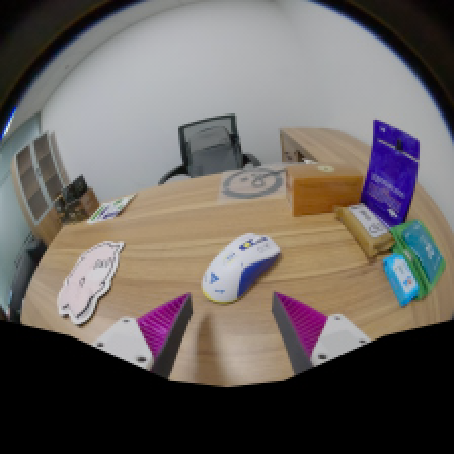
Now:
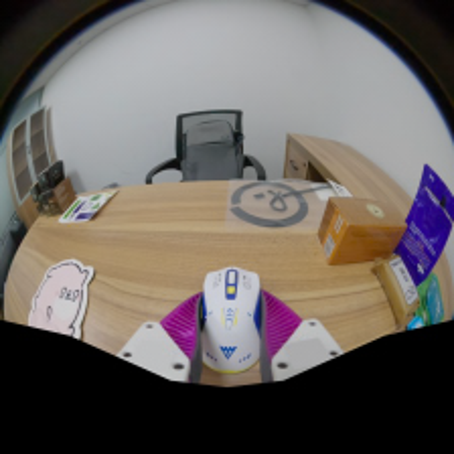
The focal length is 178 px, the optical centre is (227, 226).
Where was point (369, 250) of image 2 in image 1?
[328, 200]
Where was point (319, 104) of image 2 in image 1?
[306, 95]
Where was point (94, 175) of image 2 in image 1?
[108, 190]
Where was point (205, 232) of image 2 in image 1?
[203, 207]
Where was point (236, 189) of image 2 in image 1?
[227, 177]
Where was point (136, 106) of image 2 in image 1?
[140, 122]
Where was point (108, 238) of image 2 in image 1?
[133, 223]
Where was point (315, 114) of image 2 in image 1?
[304, 106]
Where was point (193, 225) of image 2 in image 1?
[195, 205]
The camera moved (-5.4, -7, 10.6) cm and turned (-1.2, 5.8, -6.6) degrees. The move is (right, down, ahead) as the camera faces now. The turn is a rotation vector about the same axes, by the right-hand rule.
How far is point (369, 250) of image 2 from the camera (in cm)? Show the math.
Match in image 1: (328, 200)
Lens distortion: too large to triangulate
Depth ~ 20.0 cm
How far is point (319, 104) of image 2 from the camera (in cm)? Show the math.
Match in image 1: (306, 95)
Lens distortion: too large to triangulate
Depth ~ 102.8 cm
